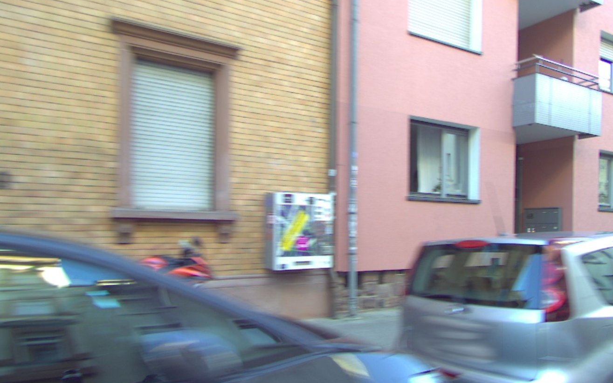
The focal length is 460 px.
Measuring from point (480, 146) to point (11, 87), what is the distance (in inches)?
303

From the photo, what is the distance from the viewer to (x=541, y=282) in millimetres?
2874

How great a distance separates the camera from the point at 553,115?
9.54 meters

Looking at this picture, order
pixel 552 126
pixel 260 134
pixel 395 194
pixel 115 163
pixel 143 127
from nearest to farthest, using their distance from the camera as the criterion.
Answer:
pixel 115 163
pixel 143 127
pixel 260 134
pixel 395 194
pixel 552 126

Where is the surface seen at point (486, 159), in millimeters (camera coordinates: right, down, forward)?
(3447, -585, 9111)

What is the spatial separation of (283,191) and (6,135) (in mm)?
3257

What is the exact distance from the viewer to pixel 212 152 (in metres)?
6.11

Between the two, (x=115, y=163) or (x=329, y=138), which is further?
(x=329, y=138)

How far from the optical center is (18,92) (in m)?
4.85

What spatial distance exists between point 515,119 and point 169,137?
22.6 feet

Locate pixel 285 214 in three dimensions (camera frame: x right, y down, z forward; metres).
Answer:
(-0.29, 0.30, 6.18)

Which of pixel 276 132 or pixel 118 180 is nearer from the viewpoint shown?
pixel 118 180

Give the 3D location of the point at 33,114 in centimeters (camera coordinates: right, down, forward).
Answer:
(-298, -81, 491)

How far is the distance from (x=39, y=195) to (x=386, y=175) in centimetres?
509

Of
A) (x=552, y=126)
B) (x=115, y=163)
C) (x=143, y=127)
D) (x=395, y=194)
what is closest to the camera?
(x=115, y=163)

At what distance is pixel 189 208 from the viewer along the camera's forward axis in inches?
236

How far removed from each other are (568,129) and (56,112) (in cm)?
1015

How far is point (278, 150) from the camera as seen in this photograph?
661 cm

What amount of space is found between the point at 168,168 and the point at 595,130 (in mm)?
10105

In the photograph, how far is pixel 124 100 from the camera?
17.7 feet

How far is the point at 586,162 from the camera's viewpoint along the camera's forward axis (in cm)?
1111

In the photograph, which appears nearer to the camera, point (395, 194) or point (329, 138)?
point (329, 138)

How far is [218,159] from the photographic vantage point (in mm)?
6098
